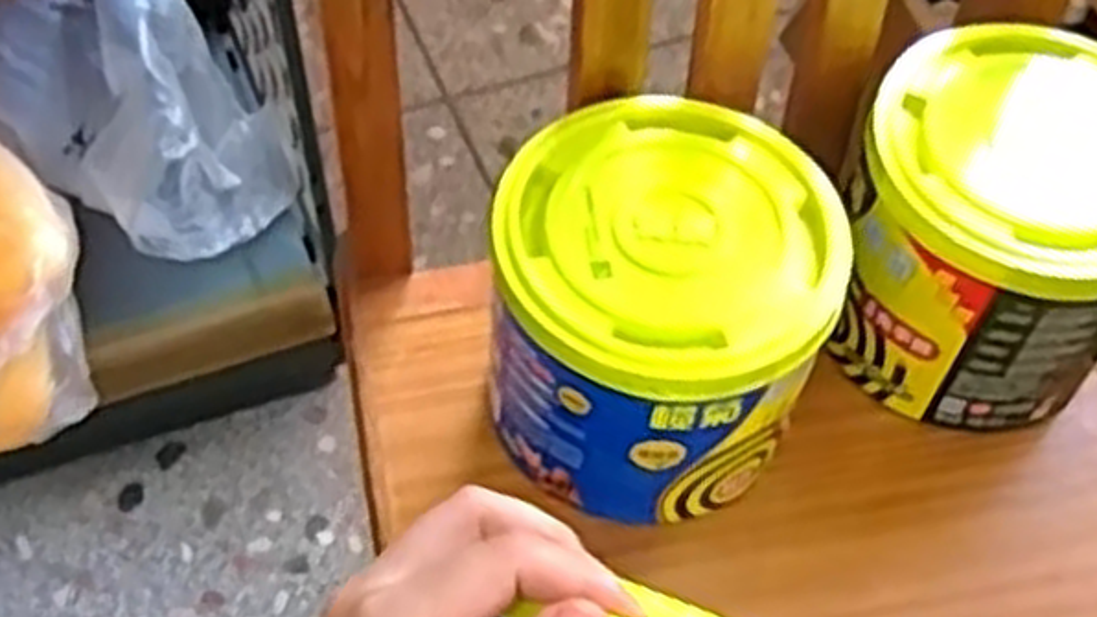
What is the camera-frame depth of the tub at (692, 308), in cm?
54.7
